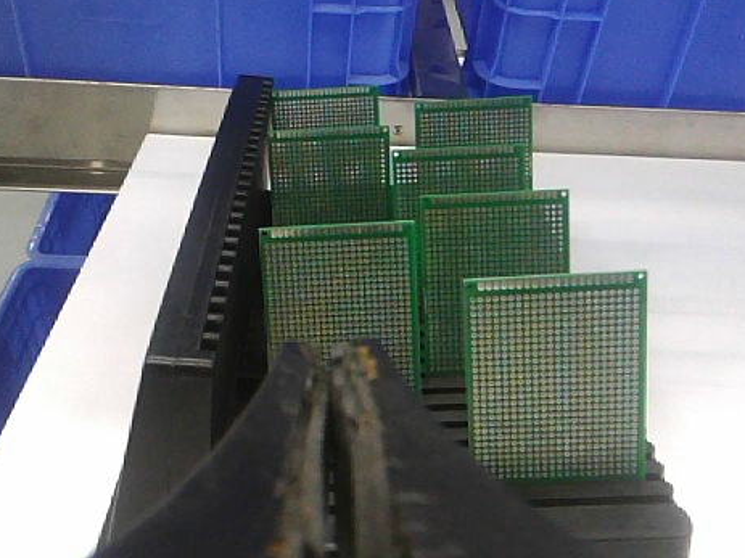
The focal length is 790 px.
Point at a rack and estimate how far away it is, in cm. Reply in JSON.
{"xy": [205, 315], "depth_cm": 24.2}
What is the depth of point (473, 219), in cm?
31.9
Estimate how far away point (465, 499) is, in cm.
7.5
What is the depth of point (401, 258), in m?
0.30
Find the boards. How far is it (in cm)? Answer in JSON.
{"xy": [554, 372], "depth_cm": 27.2}
